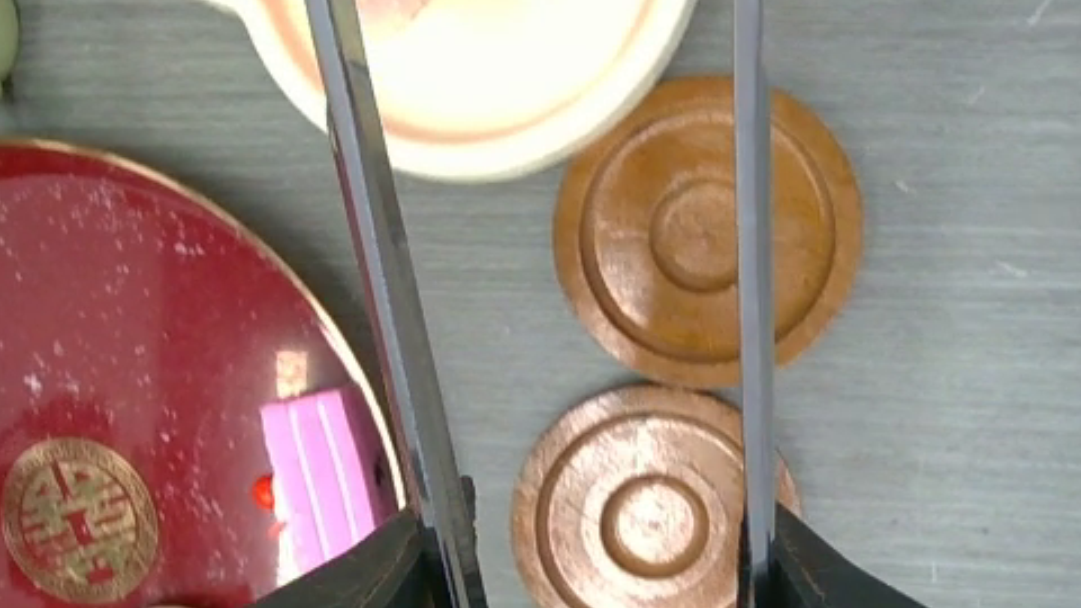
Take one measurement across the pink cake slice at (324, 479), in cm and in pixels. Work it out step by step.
Actual span ~ 3.8 cm
Opposite edges: (278, 490), (377, 467)
Apparent span = sqrt((377 - 278)**2 + (490 - 467)**2) = 102 px
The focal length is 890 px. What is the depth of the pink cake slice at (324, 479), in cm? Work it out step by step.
Distance from the camera = focal length * actual span / apparent span = 890 * 3.8 / 102 = 33.2 cm
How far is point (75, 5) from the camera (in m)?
0.33
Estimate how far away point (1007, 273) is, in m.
0.31
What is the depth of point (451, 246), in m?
0.33
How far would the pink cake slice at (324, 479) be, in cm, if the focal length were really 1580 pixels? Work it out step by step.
Distance from the camera = focal length * actual span / apparent span = 1580 * 3.8 / 102 = 58.9 cm
